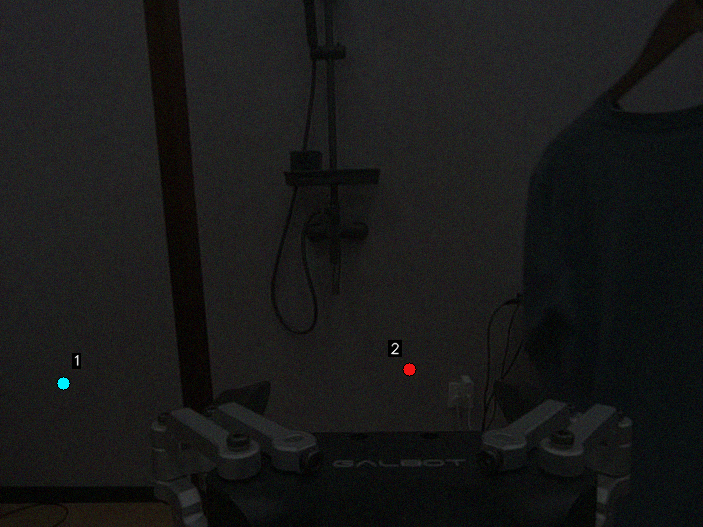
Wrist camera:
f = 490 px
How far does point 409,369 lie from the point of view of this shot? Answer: 1.59 metres
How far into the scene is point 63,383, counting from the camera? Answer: 1.67 metres
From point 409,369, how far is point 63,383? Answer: 1.20 metres
